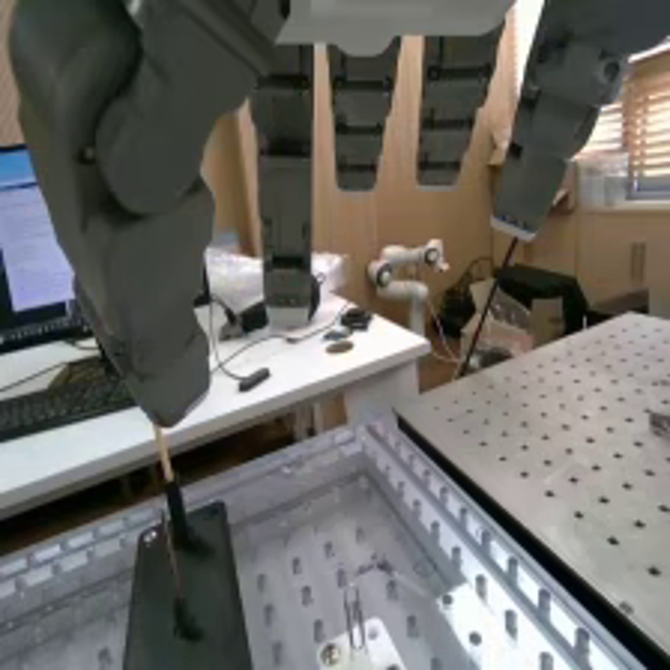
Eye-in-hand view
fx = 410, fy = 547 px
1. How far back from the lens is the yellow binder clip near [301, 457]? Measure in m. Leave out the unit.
yellow binder clip not visible
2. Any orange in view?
nope
